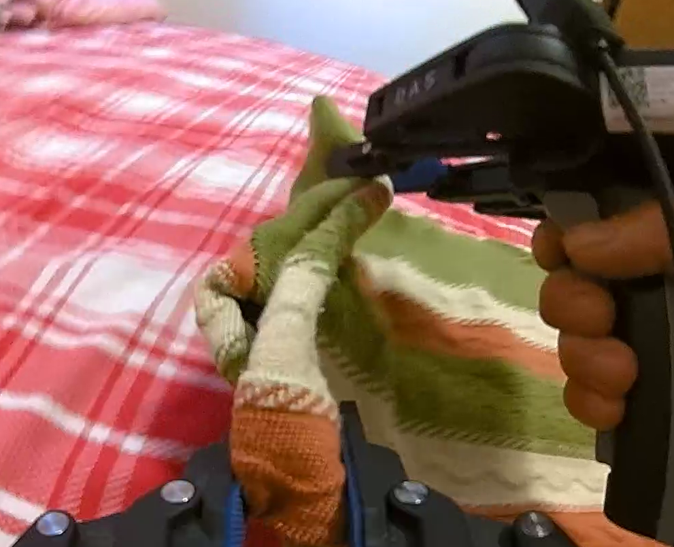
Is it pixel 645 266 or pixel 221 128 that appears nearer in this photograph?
pixel 645 266

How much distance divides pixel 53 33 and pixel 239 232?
0.920 m

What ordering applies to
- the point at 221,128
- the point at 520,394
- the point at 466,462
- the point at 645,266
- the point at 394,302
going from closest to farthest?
the point at 645,266, the point at 466,462, the point at 520,394, the point at 394,302, the point at 221,128

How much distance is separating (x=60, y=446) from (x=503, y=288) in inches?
11.42

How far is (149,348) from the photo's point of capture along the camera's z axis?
162mm

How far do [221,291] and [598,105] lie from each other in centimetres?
11.3

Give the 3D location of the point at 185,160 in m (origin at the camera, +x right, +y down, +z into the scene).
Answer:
(-0.124, -0.097, 0.322)

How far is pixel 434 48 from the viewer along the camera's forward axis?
1.885 meters

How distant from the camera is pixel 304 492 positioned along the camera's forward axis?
8.0 centimetres

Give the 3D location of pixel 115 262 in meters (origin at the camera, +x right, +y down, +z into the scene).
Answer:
(-0.117, -0.007, 0.199)

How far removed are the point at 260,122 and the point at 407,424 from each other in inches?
14.95

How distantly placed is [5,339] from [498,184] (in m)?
0.226

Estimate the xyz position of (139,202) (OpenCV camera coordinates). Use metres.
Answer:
(-0.131, -0.049, 0.253)

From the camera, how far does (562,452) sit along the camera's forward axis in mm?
176

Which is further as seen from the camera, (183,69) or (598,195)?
(183,69)

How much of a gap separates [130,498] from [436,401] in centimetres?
12.9

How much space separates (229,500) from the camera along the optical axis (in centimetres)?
7.3

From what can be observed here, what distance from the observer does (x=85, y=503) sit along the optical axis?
101 millimetres

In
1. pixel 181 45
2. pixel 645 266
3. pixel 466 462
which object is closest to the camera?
pixel 645 266

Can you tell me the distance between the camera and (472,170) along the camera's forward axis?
18.4 centimetres

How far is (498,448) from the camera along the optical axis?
167 millimetres

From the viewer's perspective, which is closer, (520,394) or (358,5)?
(520,394)

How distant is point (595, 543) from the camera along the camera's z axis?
13.8 centimetres
